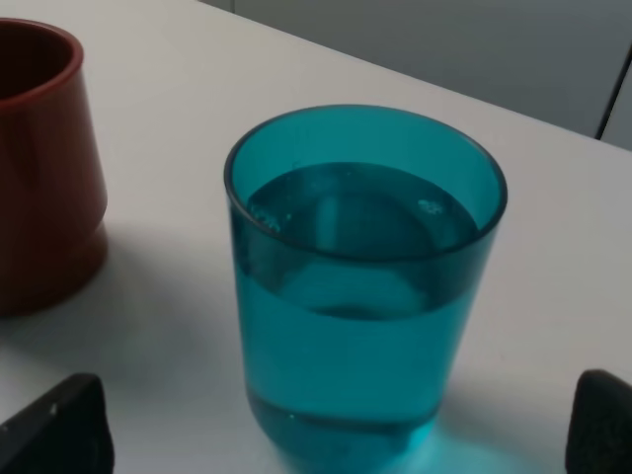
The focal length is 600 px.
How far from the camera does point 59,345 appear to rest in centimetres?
22.2

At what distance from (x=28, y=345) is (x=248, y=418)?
87 mm

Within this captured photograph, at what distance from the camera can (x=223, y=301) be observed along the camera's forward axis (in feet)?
0.788

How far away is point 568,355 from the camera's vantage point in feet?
0.764

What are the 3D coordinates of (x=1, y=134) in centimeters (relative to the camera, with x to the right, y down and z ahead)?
(-9.5, -3.1, 18.2)

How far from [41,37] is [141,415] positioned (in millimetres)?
147

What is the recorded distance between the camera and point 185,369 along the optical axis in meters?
0.215

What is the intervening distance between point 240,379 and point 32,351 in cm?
7.7

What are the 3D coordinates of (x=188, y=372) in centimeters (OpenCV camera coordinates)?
(-4.6, 4.8, 21.4)

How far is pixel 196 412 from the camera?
20.3 centimetres

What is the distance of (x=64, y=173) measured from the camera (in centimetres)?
21.1

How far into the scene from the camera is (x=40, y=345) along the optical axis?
222mm

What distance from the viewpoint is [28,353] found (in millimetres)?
219

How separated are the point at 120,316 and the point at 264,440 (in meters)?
0.077

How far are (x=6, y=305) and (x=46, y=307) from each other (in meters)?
0.014

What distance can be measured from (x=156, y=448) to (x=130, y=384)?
27 mm

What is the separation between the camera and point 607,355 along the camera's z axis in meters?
0.234

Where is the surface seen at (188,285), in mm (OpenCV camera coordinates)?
(-53, 19, 245)
